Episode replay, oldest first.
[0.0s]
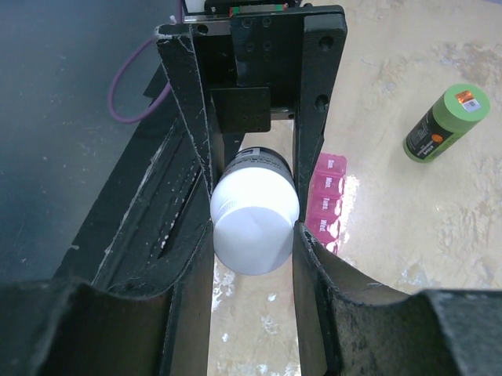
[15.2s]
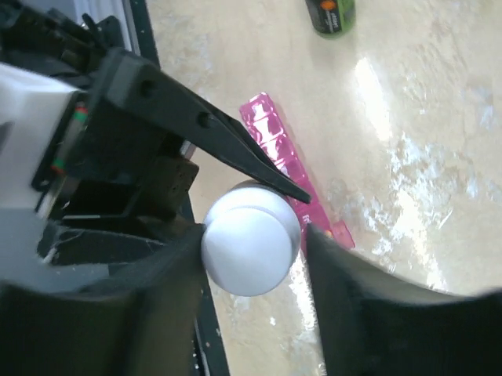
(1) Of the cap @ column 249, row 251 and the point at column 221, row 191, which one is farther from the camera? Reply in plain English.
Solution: The point at column 221, row 191, I'd say.
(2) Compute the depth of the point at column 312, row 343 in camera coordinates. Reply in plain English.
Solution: Close to 34.1 cm.
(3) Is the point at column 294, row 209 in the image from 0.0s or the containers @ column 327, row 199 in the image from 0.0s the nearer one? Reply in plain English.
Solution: The point at column 294, row 209 in the image from 0.0s sits closer.
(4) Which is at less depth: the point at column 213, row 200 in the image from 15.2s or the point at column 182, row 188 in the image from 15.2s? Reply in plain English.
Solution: The point at column 182, row 188 in the image from 15.2s is nearer.
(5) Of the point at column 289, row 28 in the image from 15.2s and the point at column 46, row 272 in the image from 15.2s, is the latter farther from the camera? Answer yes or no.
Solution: Yes.
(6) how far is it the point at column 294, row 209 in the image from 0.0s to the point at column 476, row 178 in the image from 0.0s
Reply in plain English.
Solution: ~37.6 cm
